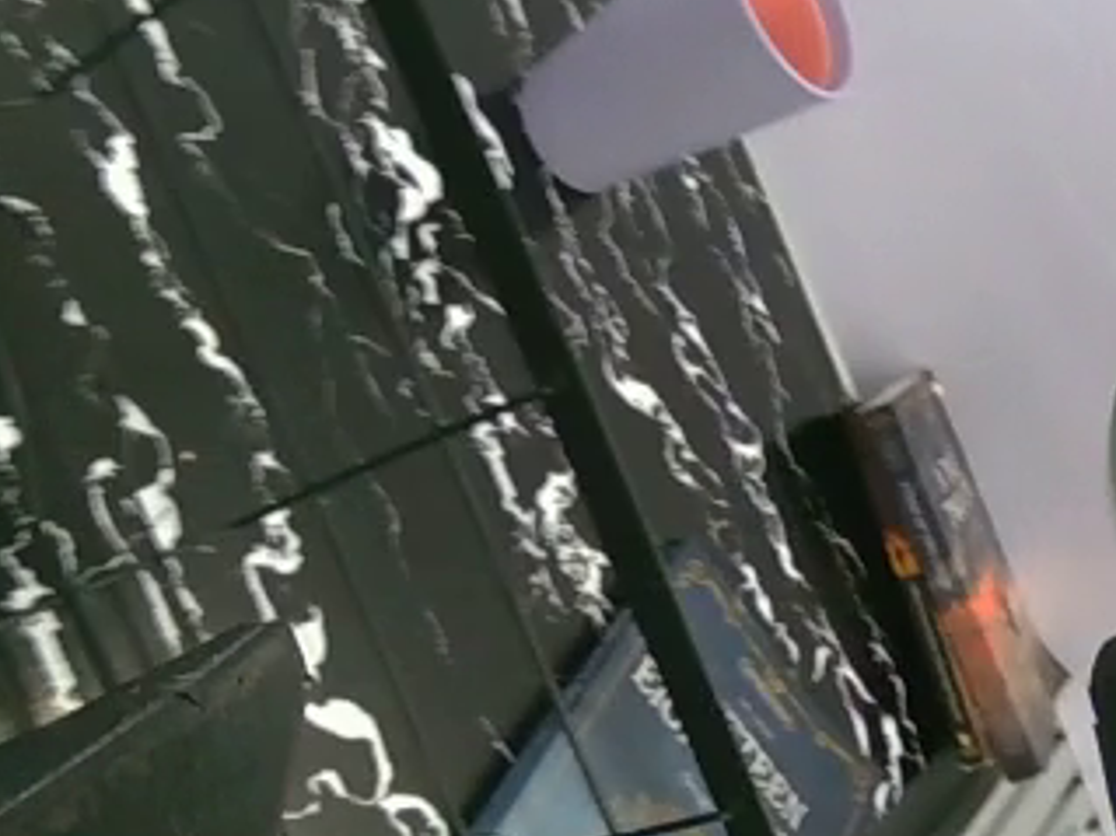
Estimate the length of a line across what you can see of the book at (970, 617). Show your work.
Real size ≈ 21.0 cm
Edge pixels: (872, 396), (1038, 770)
Size in the image = √((1038 − 872)² + (770 − 396)²) = 409 px
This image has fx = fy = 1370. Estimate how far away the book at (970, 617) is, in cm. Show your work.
Depth = focal length × real size ÷ size in the image = 1370 × 21.0 ÷ 409 = 70.3 cm
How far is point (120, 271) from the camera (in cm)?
41.4
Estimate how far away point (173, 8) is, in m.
0.459
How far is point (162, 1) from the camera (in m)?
0.452
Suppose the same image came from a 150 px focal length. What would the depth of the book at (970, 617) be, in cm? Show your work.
Depth = focal length × real size ÷ size in the image = 150 × 21.0 ÷ 409 = 7.7 cm
